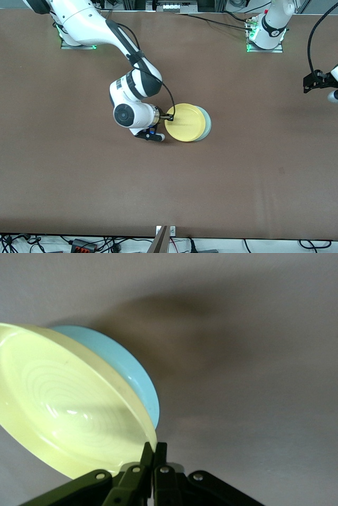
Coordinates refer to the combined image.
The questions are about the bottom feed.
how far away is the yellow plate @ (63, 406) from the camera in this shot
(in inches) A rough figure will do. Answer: Roughly 7 inches.
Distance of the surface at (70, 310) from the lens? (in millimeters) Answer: Somewhere near 202 millimeters.
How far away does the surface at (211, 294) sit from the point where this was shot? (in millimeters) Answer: Maybe 163 millimeters.
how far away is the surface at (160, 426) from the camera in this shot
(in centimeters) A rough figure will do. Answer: The surface at (160, 426) sits about 25 centimeters away.
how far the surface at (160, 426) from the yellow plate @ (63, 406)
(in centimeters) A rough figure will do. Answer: Close to 11 centimeters.
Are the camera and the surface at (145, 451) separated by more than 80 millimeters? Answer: Yes
